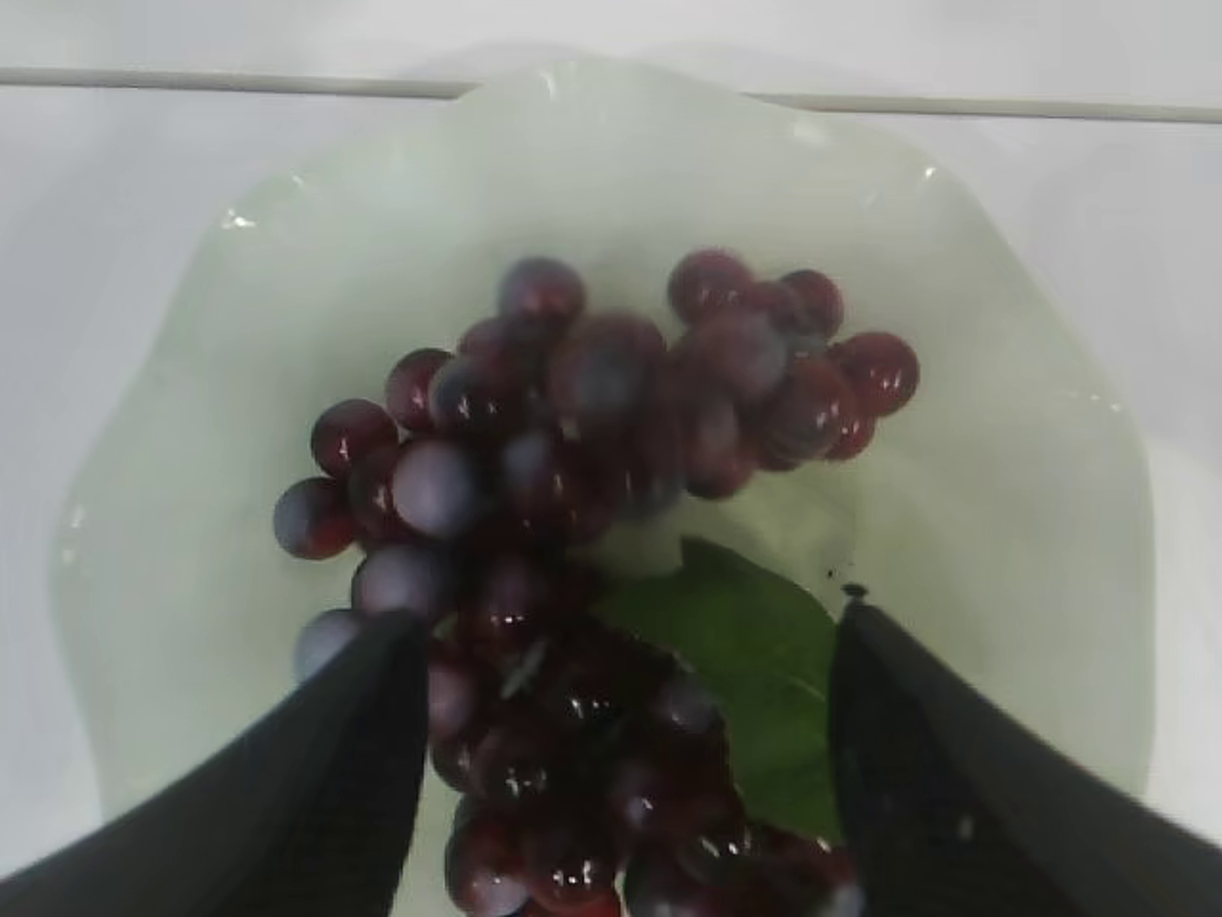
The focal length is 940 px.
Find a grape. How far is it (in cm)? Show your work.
Position in the image: (312, 520)
Edge pixels: (300, 483), (323, 557)
Apparent size = sqrt((323 - 300)^2 + (557 - 483)^2) = 77 px
Physical size ≈ 1.6 cm
Depth = focal length * physical size / apparent size = 940 * 1.6 / 77 = 19.5 cm
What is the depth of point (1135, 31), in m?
0.266
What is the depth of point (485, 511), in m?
0.154
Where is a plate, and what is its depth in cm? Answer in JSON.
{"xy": [990, 516], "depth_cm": 23.4}
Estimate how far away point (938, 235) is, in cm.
24.0
